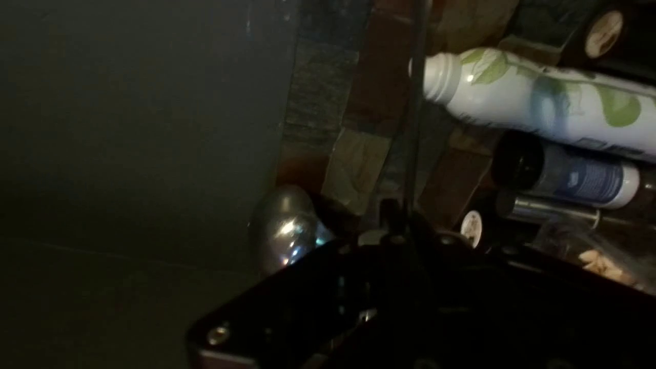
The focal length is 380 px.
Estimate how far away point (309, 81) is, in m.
0.301
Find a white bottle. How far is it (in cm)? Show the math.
Location: (586, 109)
Endpoints: (536, 133), (550, 67)
Span in the image = sqrt((550 - 536)^2 + (133 - 67)^2) = 67 px
True span: about 4.5 cm
Depth = focal length * true span / span in the image = 380 * 4.5 / 67 = 25.5 cm
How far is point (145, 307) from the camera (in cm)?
44.7
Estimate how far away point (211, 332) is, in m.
0.085
